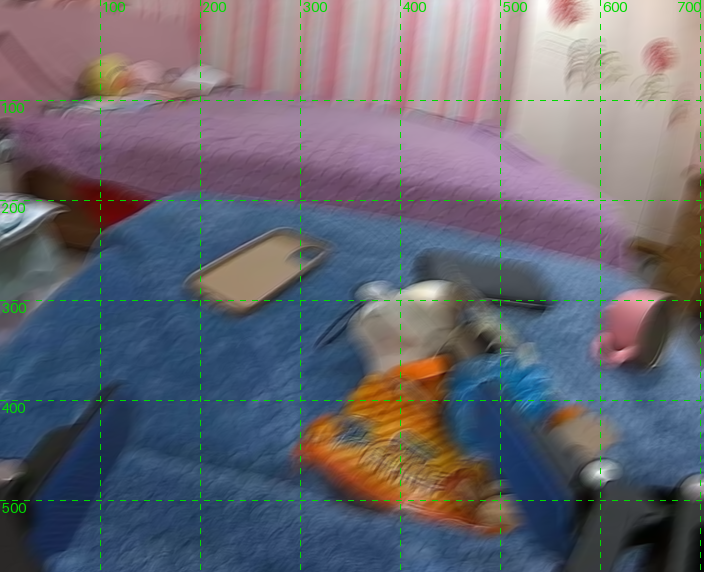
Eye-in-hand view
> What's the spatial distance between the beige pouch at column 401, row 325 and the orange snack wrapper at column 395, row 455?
103 mm
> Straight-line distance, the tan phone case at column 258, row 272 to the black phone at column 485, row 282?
242 mm
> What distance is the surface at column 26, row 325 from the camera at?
263 mm
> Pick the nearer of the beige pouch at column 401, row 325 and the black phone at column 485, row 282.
the beige pouch
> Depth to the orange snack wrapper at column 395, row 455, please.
229 mm
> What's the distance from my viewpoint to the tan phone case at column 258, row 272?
396 mm
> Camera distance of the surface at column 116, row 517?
163 mm
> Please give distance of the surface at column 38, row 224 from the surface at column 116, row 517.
616 mm
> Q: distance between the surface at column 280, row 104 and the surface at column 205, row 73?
972 mm
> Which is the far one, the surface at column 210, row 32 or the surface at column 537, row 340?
the surface at column 210, row 32
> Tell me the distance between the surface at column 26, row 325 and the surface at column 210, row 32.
3041 mm
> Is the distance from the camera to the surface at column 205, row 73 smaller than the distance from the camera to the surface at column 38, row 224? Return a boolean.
false
